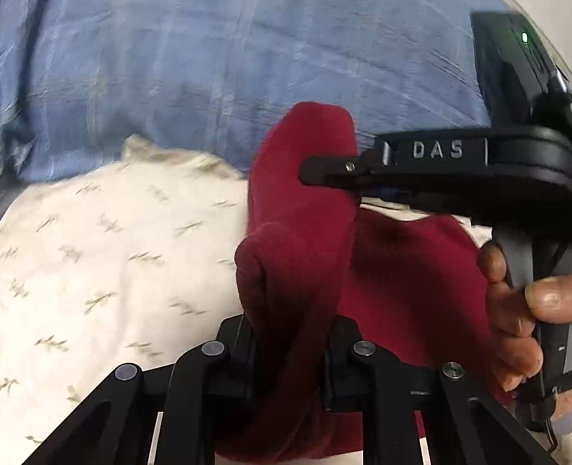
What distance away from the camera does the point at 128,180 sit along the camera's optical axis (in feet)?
0.924

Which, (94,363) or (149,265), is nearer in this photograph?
(94,363)

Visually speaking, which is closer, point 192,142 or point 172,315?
point 172,315

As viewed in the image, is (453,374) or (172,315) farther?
(172,315)

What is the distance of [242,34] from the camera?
0.953 feet

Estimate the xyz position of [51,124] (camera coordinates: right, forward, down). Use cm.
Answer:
(-30.8, 26.6, -13.5)

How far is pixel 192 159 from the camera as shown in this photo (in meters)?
0.340

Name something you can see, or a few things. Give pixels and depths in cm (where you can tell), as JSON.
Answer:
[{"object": "dark red garment", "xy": [298, 245]}, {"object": "cream pillow", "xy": [86, 273], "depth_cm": 20.0}]

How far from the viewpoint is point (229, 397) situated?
66 millimetres

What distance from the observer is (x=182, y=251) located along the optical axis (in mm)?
254

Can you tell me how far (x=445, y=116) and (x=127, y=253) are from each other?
0.489 metres

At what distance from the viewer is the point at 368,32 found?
1.072ft

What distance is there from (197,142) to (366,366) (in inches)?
12.99

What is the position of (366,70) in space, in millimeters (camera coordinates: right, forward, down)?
(114, 350, -226)

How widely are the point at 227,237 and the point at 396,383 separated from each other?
23.9 cm

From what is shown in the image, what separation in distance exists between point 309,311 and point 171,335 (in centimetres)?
15.0

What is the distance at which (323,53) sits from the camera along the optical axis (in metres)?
0.328

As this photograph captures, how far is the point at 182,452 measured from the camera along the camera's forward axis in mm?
43
